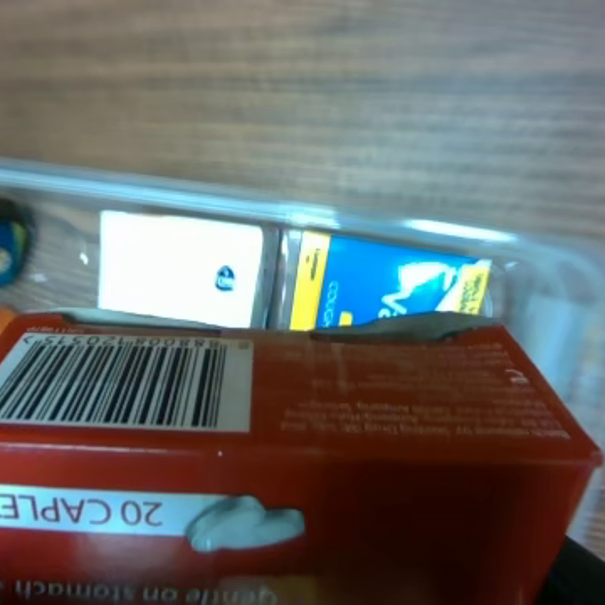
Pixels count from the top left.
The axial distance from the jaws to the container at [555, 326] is 4.2 inches.
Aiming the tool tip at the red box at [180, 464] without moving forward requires 0.2 inches left and 1.3 inches up.
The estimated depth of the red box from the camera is 2.1 inches.
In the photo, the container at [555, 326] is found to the right of the gripper.
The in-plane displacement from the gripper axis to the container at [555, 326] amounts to 4.5 inches right and 0.8 inches down.
